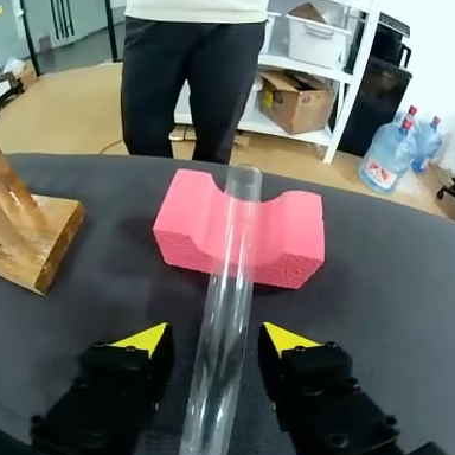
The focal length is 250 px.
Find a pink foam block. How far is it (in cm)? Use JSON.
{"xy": [270, 238], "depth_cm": 11.8}
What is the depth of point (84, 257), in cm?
14.2
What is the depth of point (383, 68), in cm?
92.7
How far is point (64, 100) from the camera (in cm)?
186.2
